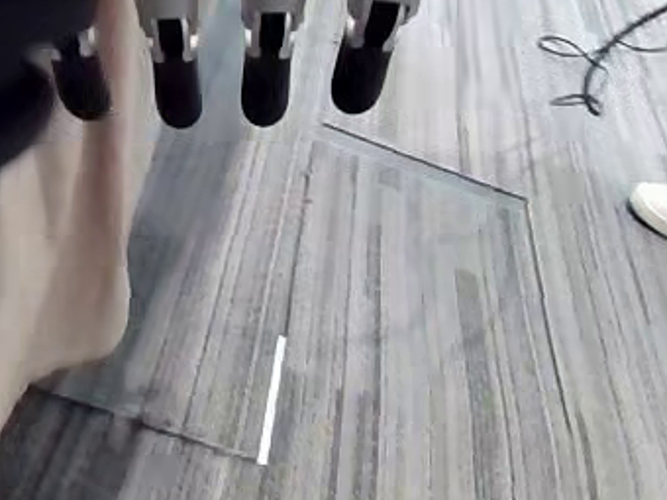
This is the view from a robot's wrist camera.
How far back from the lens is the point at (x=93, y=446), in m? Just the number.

0.487

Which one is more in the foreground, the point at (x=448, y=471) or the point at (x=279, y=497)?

point at (x=279, y=497)

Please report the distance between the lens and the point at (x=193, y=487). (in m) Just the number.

0.502

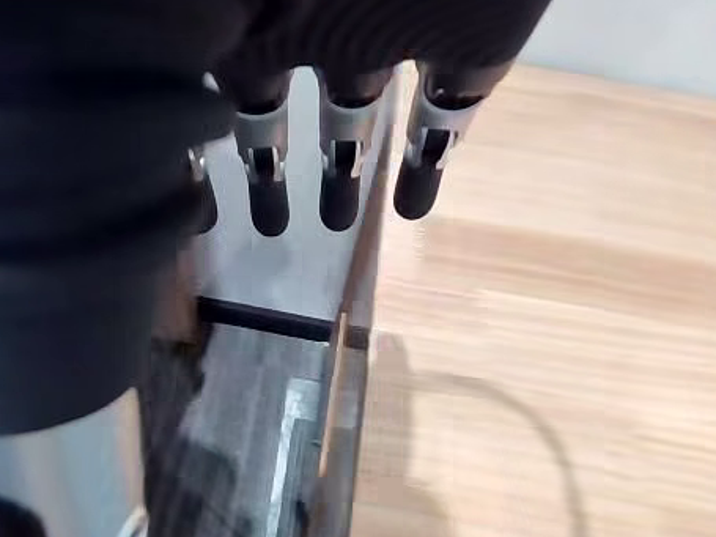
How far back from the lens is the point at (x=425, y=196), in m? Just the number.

0.177

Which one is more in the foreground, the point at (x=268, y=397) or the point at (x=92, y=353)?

point at (x=92, y=353)

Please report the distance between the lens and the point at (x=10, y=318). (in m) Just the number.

0.051

